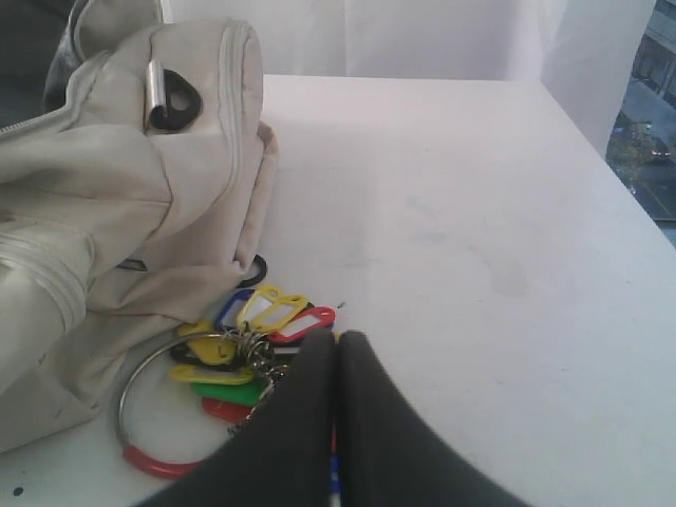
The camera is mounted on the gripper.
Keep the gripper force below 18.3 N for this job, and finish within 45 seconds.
<question>How far away from the viewer does the surface at x=391, y=484 sit?</question>
<answer>~6.3 centimetres</answer>
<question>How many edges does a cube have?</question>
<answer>Twelve edges</answer>
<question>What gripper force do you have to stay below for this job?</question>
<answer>I have to stay below 18.3 N.</answer>
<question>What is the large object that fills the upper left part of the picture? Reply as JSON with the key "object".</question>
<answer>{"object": "beige fabric bag"}</answer>
<question>Distance from camera: which is greater, the surface at x=436, y=404 or the duffel bag at x=106, y=191?</question>
<answer>The surface at x=436, y=404</answer>
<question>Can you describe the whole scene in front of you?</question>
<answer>A white surface takes up most of the view, with a beige fabric bag with zippers on the left. Beside the bag is a metal ring holding a bunch of colorful key tags. A dark gripper reaches in from the bottom, and the right part of the surface is empty.</answer>
<question>From this vantage point, how far off is the surface at x=326, y=322?</question>
<answer>~32.3 centimetres</answer>
<question>Say the depth of the key tags at x=254, y=339.</question>
<answer>~29.6 centimetres</answer>
